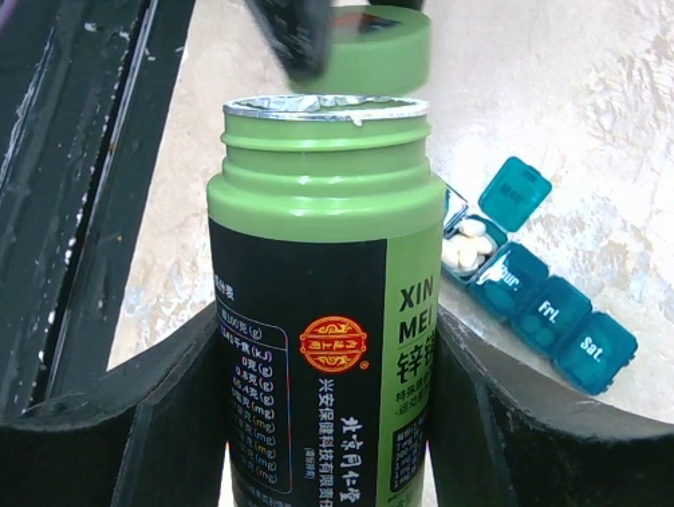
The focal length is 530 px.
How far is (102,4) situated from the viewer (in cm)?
39.6

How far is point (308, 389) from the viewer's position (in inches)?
3.94

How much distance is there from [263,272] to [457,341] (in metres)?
0.04

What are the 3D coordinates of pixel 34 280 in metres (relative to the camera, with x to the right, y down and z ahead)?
(-0.194, 0.018, 0.333)

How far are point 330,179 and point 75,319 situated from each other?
0.30m

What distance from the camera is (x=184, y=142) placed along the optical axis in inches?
14.16

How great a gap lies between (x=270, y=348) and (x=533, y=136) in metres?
0.29

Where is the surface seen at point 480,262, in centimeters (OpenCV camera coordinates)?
(8.2, 0.5, 30.2)

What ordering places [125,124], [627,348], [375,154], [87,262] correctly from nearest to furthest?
[375,154]
[627,348]
[87,262]
[125,124]

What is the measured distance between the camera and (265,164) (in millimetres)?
92

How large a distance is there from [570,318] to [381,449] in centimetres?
20.8

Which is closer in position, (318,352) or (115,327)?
(318,352)

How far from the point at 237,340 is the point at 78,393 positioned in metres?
0.03

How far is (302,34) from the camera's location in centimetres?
14.7

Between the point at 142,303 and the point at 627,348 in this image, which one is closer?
the point at 627,348

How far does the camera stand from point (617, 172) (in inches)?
12.93

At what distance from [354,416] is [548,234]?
254mm

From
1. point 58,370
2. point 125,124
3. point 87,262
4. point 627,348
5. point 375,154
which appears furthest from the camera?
point 125,124

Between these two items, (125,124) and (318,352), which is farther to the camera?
(125,124)

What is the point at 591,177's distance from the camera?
329mm

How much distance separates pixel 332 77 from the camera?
15.4 centimetres

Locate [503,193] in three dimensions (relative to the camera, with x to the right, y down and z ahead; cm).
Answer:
(9.1, -3.3, 29.0)

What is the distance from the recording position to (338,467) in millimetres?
107
